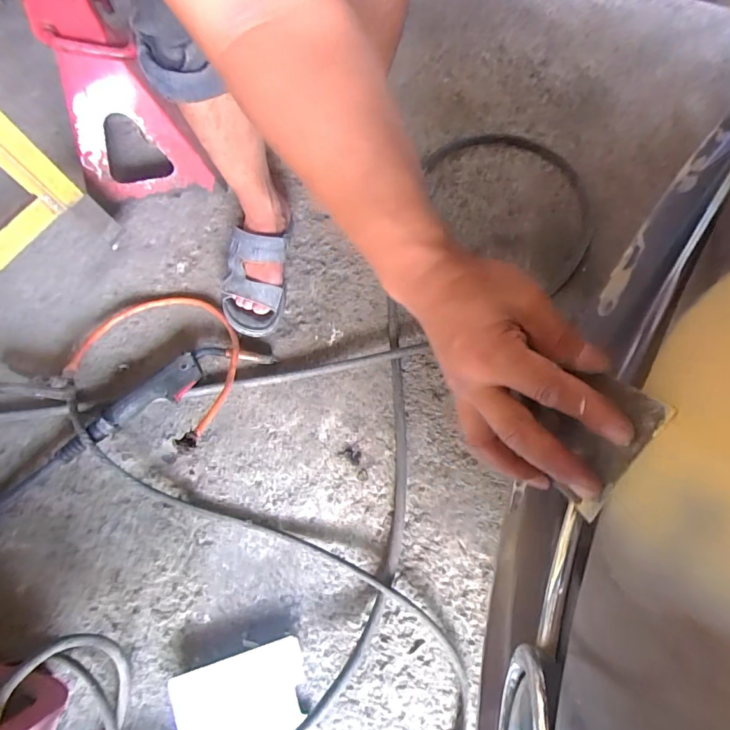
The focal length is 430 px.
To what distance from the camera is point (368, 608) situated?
629mm

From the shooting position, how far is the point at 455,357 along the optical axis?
24.8 centimetres

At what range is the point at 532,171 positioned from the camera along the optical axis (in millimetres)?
851

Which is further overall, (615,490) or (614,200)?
(614,200)

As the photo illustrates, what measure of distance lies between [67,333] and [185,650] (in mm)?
541

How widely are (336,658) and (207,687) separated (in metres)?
0.176

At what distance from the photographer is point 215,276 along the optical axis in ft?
2.576

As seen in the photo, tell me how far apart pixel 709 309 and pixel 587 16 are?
3.626 ft

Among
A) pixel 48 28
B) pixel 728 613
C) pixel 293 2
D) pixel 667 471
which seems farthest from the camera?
pixel 48 28

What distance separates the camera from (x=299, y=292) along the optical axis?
78.0 cm

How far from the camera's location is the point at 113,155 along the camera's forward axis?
0.821m

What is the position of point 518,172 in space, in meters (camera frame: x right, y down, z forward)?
(0.301, -0.378, 0.853)

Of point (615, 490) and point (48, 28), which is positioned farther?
point (48, 28)

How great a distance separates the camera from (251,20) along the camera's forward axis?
0.819 feet

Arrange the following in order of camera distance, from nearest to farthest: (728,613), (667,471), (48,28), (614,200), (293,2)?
(728,613), (667,471), (293,2), (48,28), (614,200)

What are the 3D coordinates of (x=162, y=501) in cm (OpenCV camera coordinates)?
(-30.9, 20.9, 66.2)

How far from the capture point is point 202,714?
580 mm

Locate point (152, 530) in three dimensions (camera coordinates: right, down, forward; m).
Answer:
(-0.320, 0.249, 0.654)

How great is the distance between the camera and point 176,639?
615mm

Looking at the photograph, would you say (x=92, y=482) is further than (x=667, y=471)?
Yes

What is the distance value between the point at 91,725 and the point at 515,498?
25.64 inches

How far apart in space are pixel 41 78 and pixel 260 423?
100.8 cm

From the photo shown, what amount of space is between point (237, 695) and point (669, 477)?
2.105ft
